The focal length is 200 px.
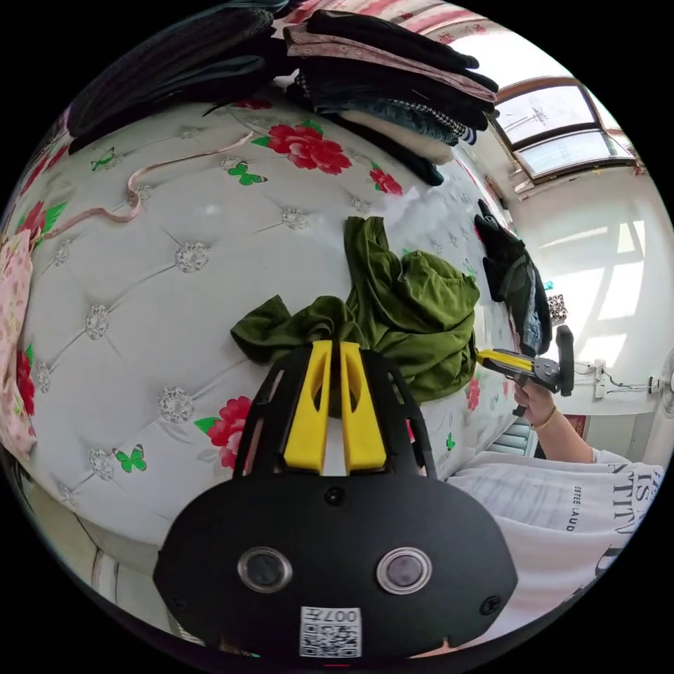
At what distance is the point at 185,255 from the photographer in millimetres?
166

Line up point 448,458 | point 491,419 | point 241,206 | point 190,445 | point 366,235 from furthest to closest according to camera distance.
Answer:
point 491,419 → point 448,458 → point 366,235 → point 241,206 → point 190,445

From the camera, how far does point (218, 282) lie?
186mm

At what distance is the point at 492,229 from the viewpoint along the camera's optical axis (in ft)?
1.981

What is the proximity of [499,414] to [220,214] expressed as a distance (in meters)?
0.941

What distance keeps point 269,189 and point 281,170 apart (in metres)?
0.053

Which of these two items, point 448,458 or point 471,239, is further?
point 471,239

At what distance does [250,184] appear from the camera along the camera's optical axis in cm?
20.5

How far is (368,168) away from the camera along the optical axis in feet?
1.076

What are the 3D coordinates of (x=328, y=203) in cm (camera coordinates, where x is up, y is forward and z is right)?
(22.1, 26.6, -1.8)

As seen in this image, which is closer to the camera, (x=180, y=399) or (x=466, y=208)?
(x=180, y=399)

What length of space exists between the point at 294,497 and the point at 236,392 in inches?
6.74

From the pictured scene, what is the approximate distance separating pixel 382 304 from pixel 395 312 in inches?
1.03

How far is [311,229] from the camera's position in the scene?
0.246 meters

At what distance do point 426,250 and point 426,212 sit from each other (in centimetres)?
14.1

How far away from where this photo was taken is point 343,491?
4.8cm

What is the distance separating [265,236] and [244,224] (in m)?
0.032

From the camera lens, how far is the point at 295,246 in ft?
0.765

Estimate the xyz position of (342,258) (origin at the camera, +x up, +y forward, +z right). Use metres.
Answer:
(0.122, 0.267, 0.004)

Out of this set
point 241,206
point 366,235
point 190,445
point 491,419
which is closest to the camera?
point 190,445

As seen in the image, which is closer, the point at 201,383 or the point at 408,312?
the point at 201,383

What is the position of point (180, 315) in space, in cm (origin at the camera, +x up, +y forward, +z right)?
(2.8, 16.3, -16.6)

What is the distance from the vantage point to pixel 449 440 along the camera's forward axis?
0.362 m
